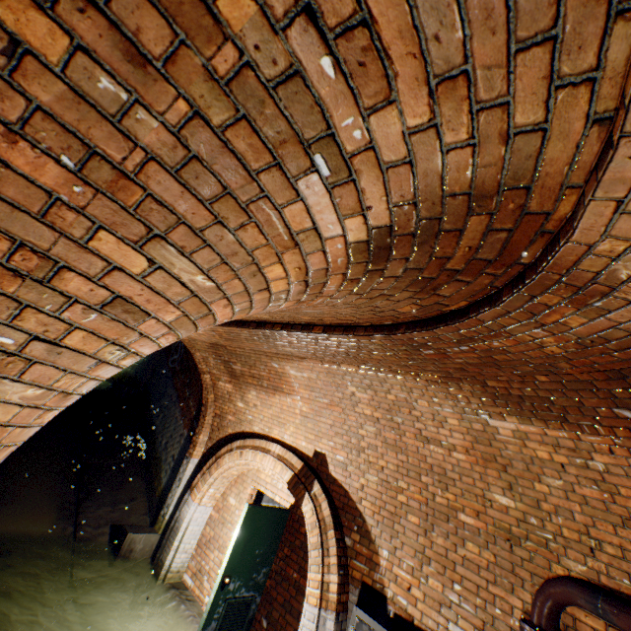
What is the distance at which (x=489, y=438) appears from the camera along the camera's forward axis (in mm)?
3285

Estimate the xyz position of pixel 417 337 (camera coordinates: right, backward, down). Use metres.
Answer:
(0.77, -2.39, 0.17)

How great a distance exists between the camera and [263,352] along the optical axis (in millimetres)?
5328

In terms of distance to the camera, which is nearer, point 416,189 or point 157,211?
point 157,211

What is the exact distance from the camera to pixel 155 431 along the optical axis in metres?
9.29

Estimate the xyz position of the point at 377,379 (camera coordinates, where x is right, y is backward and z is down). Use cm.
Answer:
(77, -396, 80)

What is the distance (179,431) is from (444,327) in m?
8.40

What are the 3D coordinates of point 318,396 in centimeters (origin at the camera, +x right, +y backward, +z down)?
(6, -506, 131)

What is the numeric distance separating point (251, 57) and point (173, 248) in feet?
2.07

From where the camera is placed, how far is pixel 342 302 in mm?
2055

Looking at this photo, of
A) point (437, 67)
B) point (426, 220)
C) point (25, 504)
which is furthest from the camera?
point (25, 504)

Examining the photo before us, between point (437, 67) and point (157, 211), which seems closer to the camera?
point (437, 67)

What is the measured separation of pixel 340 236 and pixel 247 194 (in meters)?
0.41

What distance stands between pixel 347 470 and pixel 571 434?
123 inches

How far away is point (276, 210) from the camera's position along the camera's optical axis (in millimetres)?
1118

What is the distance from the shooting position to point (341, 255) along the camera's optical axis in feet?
4.61

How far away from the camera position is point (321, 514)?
472cm

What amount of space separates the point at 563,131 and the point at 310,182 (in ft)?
2.48

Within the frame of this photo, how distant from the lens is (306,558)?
196 inches

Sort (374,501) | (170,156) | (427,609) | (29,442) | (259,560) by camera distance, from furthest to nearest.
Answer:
(29,442) → (259,560) → (374,501) → (427,609) → (170,156)

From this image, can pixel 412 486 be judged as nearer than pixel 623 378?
No

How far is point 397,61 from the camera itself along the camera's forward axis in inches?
31.6

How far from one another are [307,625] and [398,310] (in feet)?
14.7
